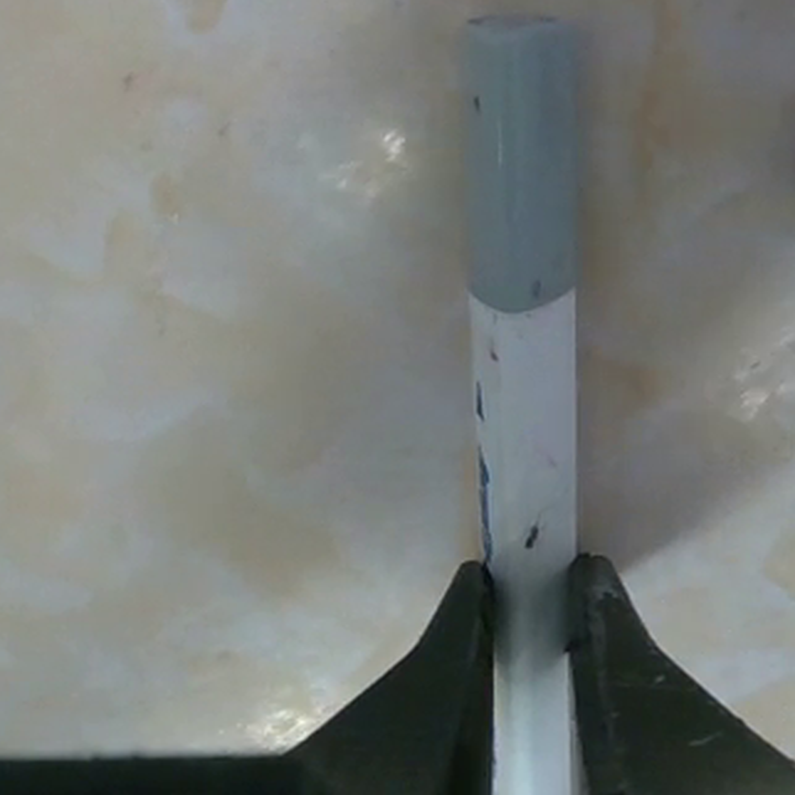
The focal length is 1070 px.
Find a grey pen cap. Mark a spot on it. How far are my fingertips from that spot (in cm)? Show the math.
Where the fingertips would meet: at (540, 583), depth: about 14.9 cm
Grey pen cap: at (519, 48), depth: about 11.1 cm
Forward = object depth - fingertip depth = 11.1 - 14.9 = -3.8 cm
Right of the fingertips: about -0.2 cm
Down from the fingertips: about -6.0 cm
Distance = sqrt(forward^2 + right^2 + down^2) = sqrt((-3.8)^2 + (-0.2)^2 + (-6.0)^2) = 7.1 cm
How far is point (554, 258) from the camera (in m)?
0.122
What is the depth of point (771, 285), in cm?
13.1
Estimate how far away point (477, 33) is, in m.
0.112
